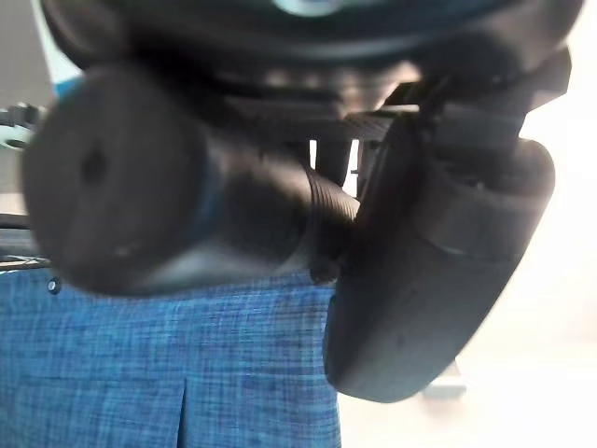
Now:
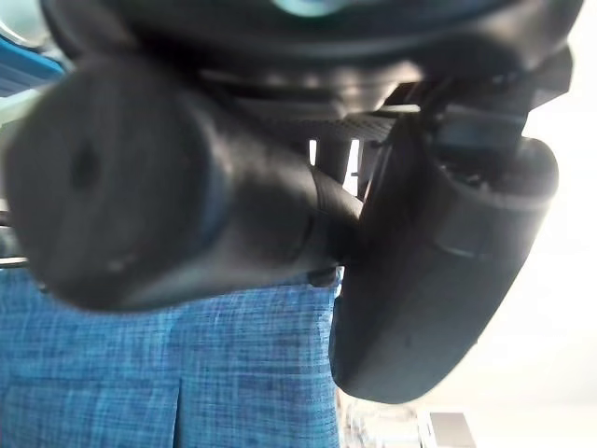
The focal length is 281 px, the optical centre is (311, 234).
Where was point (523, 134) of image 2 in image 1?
on the gripper
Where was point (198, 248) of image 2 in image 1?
on the gripper
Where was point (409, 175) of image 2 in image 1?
on the gripper
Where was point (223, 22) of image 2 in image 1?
on the gripper
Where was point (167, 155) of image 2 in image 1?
on the gripper
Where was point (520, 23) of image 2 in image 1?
on the gripper
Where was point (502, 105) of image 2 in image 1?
on the gripper
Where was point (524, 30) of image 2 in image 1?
on the gripper
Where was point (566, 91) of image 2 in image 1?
on the gripper
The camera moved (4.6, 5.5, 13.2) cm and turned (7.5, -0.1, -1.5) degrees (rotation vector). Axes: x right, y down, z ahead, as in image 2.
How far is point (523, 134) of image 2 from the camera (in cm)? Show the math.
Same point in image 1: it moves with the camera, so can't triangulate
Depth ≈ 5.8 cm
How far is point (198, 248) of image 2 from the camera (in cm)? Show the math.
Same point in image 1: it moves with the camera, so can't triangulate
Depth ≈ 3.7 cm
